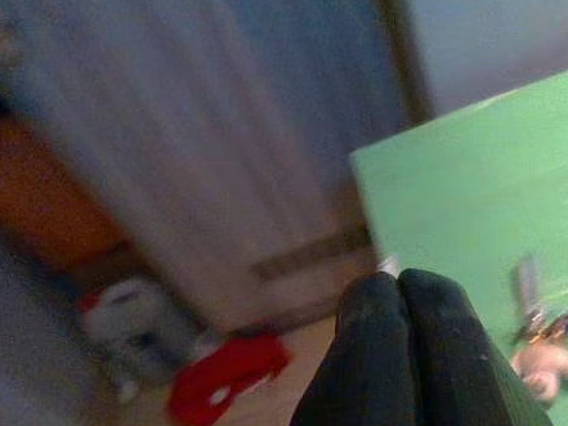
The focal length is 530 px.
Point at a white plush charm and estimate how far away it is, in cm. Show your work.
Location: (544, 366)
Edge pixels: (532, 343), (561, 385)
Size in the image = sqrt((561 - 532)^2 + (385 - 343)^2) = 51 px
Actual size: about 3.0 cm
Depth = focal length * actual size / size in the image = 530 * 3.0 / 51 = 31.2 cm
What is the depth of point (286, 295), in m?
0.970
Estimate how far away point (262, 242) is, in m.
0.885
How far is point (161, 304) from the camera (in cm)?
94.3
